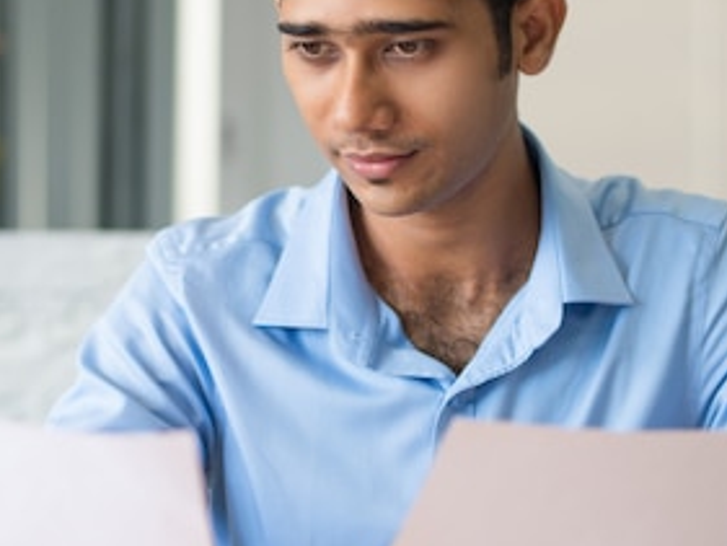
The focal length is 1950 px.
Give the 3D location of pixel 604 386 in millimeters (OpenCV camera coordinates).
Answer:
(175, 83, 1429)

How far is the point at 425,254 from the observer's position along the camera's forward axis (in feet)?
4.87

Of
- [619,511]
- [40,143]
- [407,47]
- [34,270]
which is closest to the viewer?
[619,511]

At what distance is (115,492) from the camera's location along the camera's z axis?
2.76ft

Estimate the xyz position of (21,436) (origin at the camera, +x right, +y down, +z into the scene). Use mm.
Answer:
(-147, 70, 828)

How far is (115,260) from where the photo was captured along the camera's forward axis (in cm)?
234

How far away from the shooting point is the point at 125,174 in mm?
2548

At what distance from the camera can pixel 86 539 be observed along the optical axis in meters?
0.85

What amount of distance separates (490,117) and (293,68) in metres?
0.15

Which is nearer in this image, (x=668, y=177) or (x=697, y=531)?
(x=697, y=531)

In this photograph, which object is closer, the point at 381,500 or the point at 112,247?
the point at 381,500

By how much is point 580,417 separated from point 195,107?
4.44m

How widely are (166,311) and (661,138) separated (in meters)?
4.35

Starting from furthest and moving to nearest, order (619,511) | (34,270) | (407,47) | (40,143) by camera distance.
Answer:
(40,143)
(34,270)
(407,47)
(619,511)

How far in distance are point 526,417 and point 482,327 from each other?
9 cm

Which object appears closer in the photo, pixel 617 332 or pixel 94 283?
pixel 617 332

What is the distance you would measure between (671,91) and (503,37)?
14.3 ft

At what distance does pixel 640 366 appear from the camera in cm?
143

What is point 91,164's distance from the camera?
223 inches

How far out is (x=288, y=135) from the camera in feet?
18.9

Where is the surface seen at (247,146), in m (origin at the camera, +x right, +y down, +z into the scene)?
(-0.34, -0.37, 5.75)

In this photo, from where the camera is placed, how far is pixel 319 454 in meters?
1.41

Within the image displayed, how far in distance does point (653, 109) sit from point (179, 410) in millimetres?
4401
